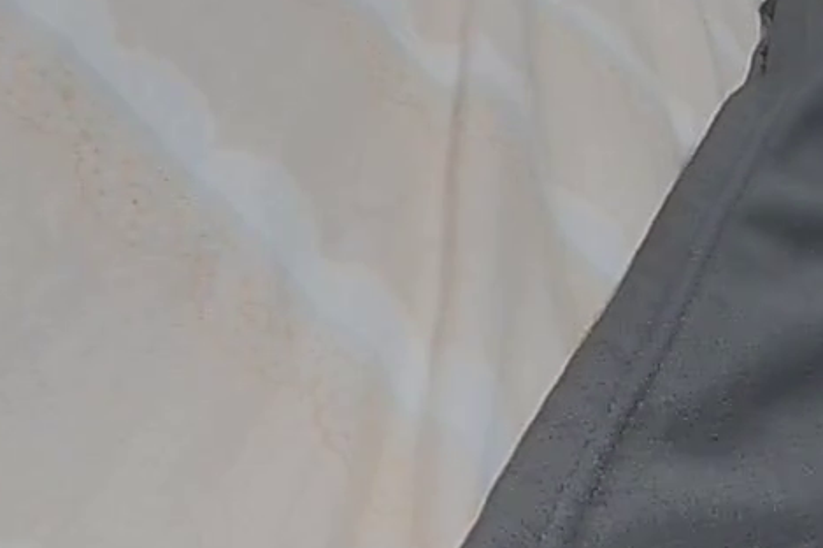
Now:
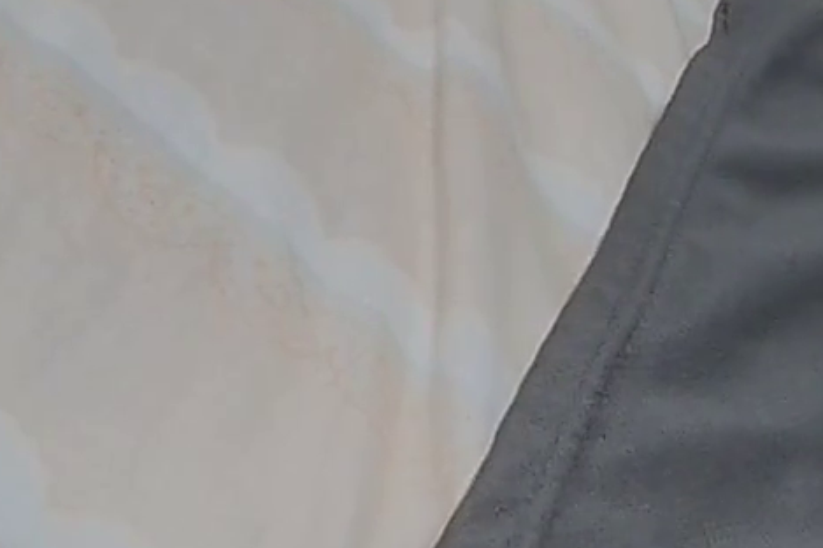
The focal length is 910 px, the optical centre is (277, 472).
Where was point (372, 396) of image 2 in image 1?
[353, 436]
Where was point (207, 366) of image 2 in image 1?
[176, 388]
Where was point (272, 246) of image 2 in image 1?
[261, 262]
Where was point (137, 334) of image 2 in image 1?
[102, 347]
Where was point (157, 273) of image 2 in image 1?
[131, 281]
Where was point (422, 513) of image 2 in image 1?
out of view
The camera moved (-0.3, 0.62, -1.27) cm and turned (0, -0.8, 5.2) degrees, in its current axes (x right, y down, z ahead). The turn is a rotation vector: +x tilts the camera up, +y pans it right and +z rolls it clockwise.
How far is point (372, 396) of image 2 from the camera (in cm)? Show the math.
Same point in image 1: (353, 436)
Lens distortion: small
Corrected for the turn = (353, 436) rotated by (0, 0.8, -5.2) degrees = (362, 429)
Parallax in y = 429 - 396 = 33 px
Pixels from centre = 429 - 472 = -43 px
Depth = (focal length * move down - pixels from centre * move ahead) / parallax = (910 * 0.62 - (-43) * (-1.27)) / 33 = (564.2 - 54.61) / 33 = 509.59 / 33 = 15.4 cm
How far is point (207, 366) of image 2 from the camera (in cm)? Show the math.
Same point in image 1: (176, 388)
Lens distortion: small
Corrected for the turn = (176, 388) rotated by (0, 0.8, -5.2) degrees = (182, 397)
Parallax in y = 397 - 366 = 31 px
Pixels from centre = 397 - 472 = -75 px
Depth = (focal length * move down - pixels from centre * move ahead) / parallax = (910 * 0.62 - (-75) * (-1.27)) / 31 = (564.2 - 95.25) / 31 = 468.95 / 31 = 15.1 cm
